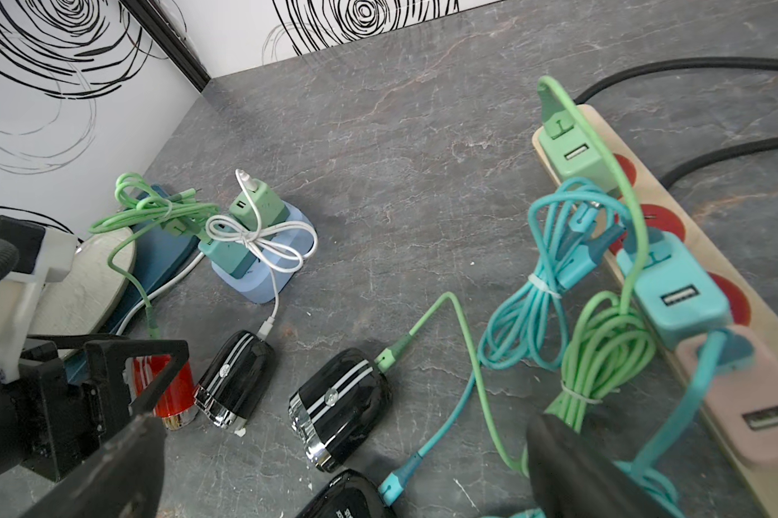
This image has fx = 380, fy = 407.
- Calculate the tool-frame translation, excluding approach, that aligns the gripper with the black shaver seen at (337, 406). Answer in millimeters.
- 7mm left / 127mm down
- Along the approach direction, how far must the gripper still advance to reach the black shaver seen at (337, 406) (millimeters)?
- 109mm
